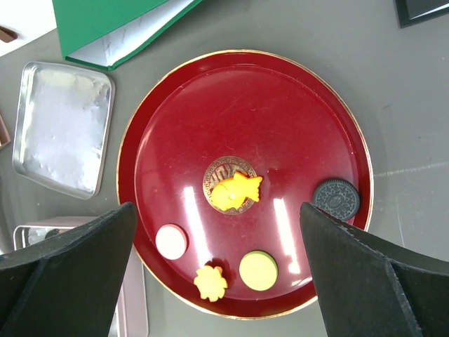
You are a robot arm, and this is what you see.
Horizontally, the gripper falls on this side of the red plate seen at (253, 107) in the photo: left
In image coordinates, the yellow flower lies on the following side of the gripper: left.
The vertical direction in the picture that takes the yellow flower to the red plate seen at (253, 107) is up.
